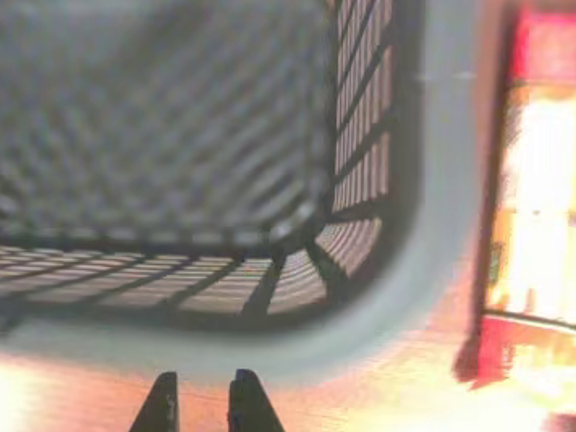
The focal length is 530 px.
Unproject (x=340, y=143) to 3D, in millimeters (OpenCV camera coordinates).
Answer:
(37, -54, 399)

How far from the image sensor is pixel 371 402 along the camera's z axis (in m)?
0.443

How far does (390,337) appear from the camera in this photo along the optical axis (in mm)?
174

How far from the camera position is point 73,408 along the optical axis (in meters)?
0.458

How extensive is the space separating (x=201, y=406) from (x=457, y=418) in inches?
8.17

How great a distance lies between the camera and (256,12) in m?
0.442

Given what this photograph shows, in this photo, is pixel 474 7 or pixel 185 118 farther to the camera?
pixel 185 118

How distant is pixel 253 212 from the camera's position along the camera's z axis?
43.2cm

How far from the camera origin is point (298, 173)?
431mm

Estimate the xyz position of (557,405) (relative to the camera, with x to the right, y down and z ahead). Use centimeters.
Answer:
(19.2, 13.7, 41.0)

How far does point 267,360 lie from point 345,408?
297 millimetres

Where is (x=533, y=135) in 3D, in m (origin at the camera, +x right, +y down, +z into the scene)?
(0.182, -0.061, 0.422)

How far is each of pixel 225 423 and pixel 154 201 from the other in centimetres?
19.9

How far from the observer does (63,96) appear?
0.449 m

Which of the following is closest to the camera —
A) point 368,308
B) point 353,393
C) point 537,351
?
point 368,308

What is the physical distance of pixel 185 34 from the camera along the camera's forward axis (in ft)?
1.463

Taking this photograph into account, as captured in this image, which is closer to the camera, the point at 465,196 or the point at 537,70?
the point at 465,196

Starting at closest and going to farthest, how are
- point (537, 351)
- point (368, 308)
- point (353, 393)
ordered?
point (368, 308) → point (537, 351) → point (353, 393)

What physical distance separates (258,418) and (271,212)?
0.358 meters

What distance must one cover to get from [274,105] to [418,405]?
0.268 meters

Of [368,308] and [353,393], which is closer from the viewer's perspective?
[368,308]

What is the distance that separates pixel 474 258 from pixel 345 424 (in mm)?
171

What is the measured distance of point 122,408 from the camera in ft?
1.494
